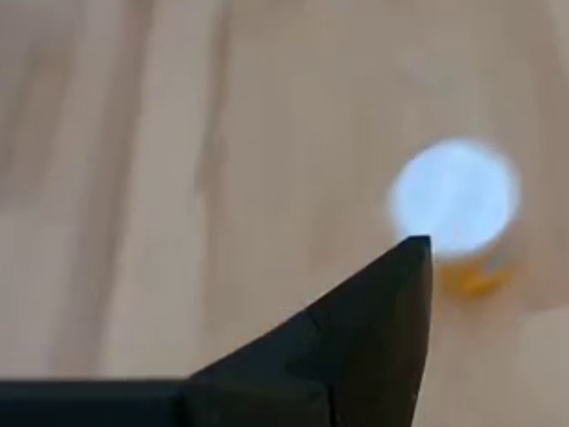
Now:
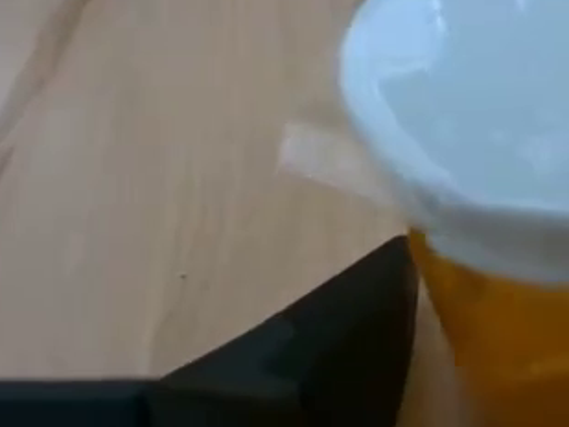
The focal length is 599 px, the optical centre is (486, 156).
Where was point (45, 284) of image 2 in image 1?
[272, 251]
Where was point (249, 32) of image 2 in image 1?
[332, 127]
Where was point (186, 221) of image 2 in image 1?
[321, 228]
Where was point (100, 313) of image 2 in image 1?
[296, 263]
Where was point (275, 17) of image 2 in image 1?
[343, 117]
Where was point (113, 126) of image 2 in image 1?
[280, 179]
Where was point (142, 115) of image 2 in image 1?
[292, 173]
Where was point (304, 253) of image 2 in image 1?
[367, 242]
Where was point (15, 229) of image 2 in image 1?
[254, 227]
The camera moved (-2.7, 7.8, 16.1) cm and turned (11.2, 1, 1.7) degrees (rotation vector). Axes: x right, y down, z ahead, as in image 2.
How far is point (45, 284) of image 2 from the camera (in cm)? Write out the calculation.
In image 1: (272, 251)
Lens distortion: too large to triangulate
Depth by eye ≈ 10.0 cm
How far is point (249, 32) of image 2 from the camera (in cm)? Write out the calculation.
In image 1: (332, 127)
Lens distortion: small
With the camera's turn undone = (332, 127) rotated by (-11.2, -1, -1.7) degrees = (320, 250)
Disparity in y = 250 − 32 = 218 px
Pixels from centre = 250 − 156 = 94 px
Depth = (focal length × move down − pixels from centre × move ahead) ÷ disparity = (599 × 7.8 − 94 × 16.1) ÷ 218 = (4672.2 − 1513.4) ÷ 218 = 3158.8 ÷ 218 = 14.5 cm
